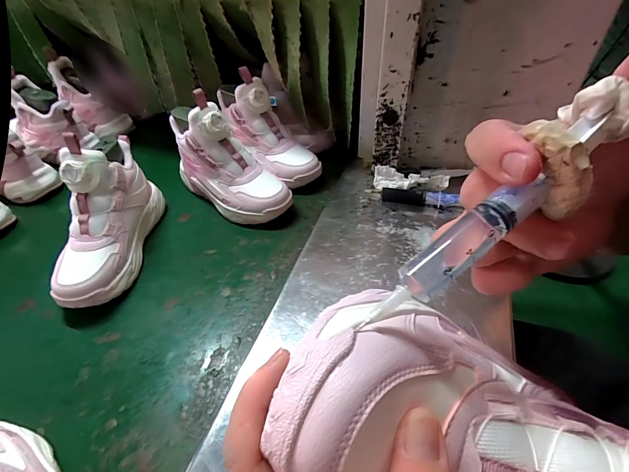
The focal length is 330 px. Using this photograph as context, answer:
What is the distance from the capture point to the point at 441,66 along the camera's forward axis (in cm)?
43.8

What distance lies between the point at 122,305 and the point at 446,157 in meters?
0.50

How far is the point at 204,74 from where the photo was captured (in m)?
0.59

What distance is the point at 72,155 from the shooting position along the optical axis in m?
0.39

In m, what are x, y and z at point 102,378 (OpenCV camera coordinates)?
(-0.219, 0.148, 0.346)

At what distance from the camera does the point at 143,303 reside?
1.353 feet

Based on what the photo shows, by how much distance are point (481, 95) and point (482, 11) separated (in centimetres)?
9.6

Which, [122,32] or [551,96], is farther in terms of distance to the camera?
[122,32]

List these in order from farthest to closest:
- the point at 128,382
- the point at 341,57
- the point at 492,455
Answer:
the point at 341,57 > the point at 128,382 > the point at 492,455

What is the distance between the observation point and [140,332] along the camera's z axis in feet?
1.26

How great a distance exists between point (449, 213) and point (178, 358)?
0.39m

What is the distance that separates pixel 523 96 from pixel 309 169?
0.31 meters

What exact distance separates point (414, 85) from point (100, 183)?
0.42 m

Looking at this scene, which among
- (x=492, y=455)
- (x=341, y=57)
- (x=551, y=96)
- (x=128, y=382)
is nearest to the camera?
(x=492, y=455)

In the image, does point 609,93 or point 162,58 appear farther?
point 162,58

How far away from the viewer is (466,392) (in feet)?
0.45

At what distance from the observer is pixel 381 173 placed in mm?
497

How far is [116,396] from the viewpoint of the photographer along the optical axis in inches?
13.06

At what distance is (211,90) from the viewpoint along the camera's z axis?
61.1 centimetres

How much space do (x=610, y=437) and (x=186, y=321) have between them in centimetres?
37.0

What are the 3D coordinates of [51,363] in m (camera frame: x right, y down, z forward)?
(-0.282, 0.137, 0.358)

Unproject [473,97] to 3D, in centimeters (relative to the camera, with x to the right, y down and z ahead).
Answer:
(21.3, -18.6, 44.9)
